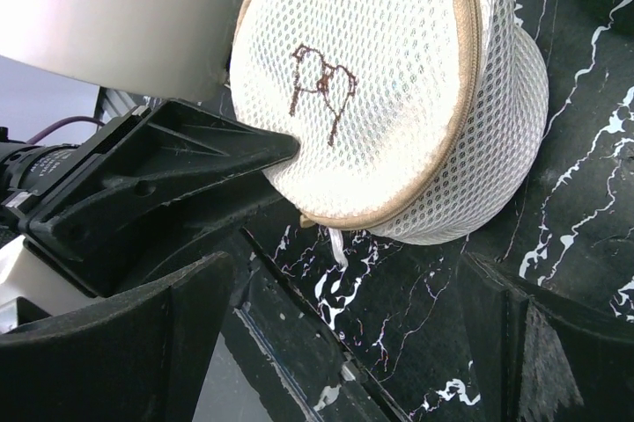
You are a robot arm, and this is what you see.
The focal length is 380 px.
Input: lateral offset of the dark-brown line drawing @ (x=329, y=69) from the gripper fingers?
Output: left 0.7 cm
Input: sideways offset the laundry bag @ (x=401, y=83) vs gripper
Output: right 2.5 cm
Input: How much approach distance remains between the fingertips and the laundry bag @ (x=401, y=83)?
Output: 6.5 cm
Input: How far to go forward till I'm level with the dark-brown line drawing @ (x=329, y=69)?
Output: 9.2 cm
